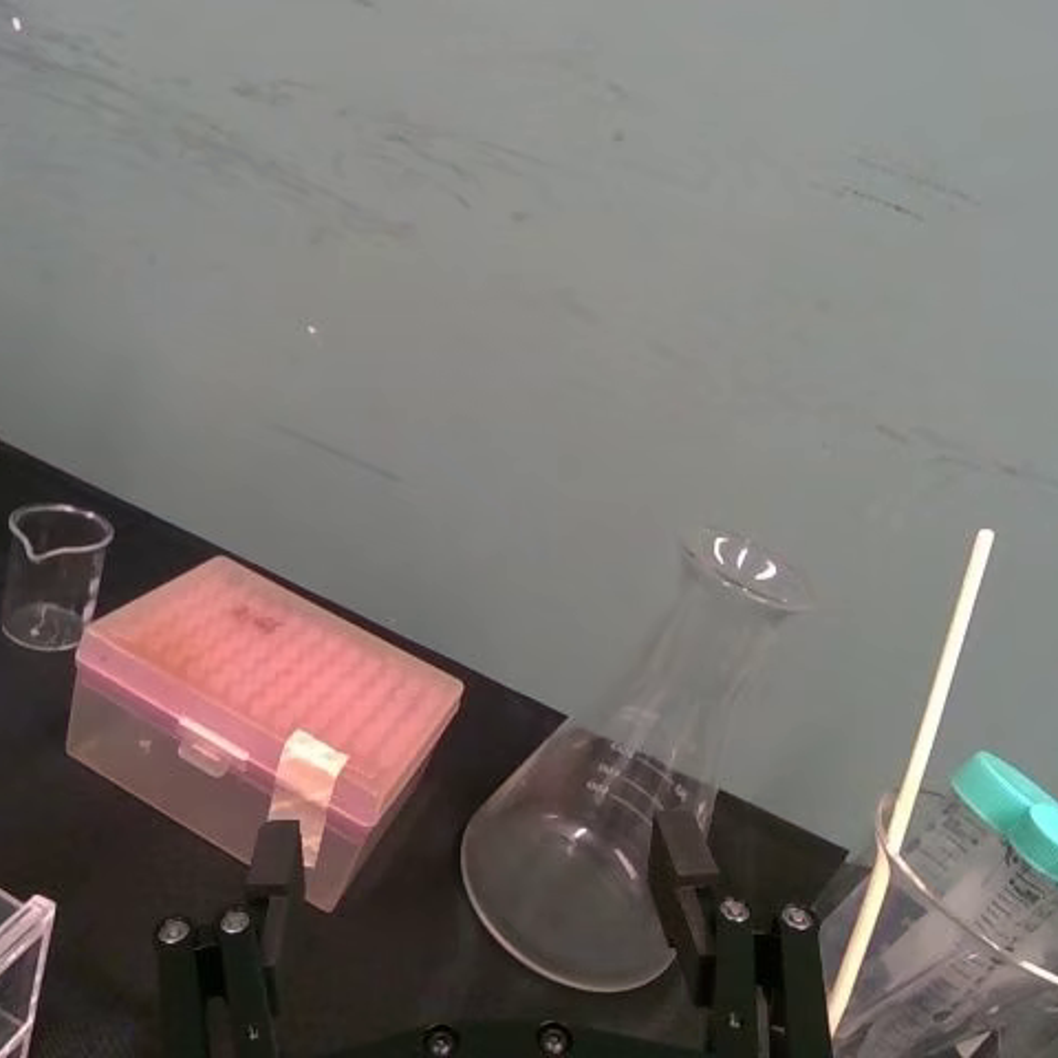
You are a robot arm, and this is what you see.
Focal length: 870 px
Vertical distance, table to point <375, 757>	0.05 m
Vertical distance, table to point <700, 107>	0.29 m
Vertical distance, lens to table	0.23 m
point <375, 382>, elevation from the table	0.04 m
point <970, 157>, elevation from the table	0.32 m
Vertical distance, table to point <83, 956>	0.00 m
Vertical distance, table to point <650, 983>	0.00 m
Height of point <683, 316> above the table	0.17 m
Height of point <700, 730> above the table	0.10 m
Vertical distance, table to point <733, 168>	0.27 m
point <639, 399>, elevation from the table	0.11 m
